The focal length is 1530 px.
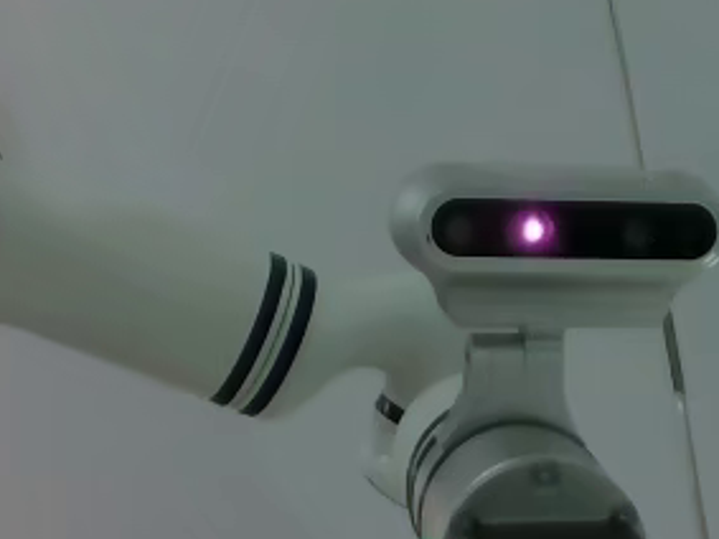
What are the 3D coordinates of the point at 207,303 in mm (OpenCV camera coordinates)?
(-47, 11, 489)

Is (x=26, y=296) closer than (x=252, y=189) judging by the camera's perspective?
Yes

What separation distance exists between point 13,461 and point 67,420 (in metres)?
0.033

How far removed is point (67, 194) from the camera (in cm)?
47.6

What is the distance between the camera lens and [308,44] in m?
0.773

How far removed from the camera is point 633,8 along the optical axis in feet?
2.514

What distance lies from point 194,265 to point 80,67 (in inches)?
12.49

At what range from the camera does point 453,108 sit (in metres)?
0.770

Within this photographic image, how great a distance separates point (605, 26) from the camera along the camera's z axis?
2.514 feet

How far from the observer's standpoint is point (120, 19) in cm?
77.6

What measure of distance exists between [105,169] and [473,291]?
39.4 centimetres

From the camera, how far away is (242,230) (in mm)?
776

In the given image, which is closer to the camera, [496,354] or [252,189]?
[496,354]

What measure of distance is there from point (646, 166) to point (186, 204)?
0.757 feet

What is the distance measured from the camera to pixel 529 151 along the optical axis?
2.525ft

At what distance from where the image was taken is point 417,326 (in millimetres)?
521

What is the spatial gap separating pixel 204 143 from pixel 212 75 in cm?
3.4

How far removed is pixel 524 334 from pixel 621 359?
340 mm

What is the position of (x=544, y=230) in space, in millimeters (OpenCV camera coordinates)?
(49, -10, 404)

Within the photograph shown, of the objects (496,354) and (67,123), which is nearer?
(496,354)

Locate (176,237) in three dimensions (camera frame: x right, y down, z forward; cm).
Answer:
(-5.7, -1.0, 49.0)
